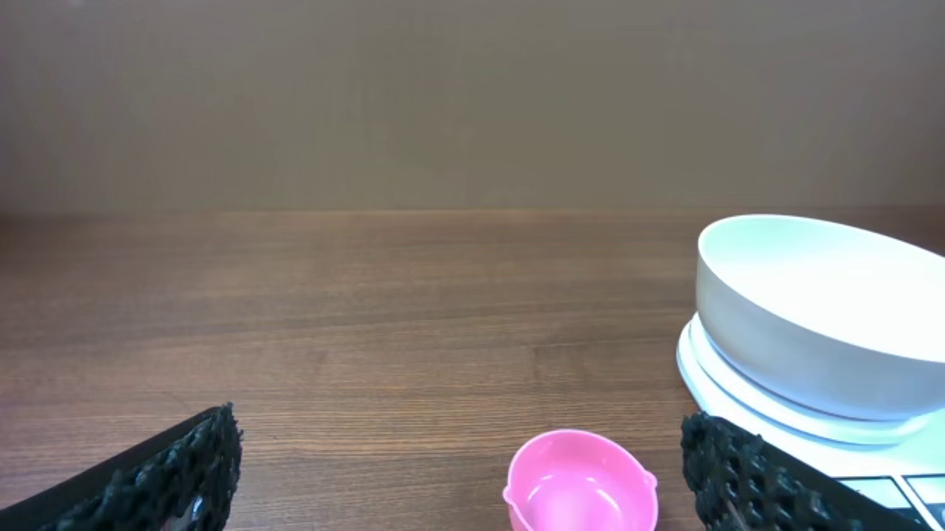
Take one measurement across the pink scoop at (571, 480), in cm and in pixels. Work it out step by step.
Actual size ≈ 7.9 cm
Opposite edges: (508, 480), (654, 480)
Size in pixels = 654 − 508 = 146 px
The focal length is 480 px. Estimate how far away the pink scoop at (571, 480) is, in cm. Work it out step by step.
Depth = focal length × actual size ÷ size in pixels = 480 × 7.9 ÷ 146 = 26.0 cm
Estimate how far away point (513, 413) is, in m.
0.321
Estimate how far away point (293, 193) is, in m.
0.598
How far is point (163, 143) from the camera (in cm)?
55.6
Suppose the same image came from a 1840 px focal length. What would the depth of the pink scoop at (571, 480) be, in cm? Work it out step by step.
Depth = focal length × actual size ÷ size in pixels = 1840 × 7.9 ÷ 146 = 99.6 cm
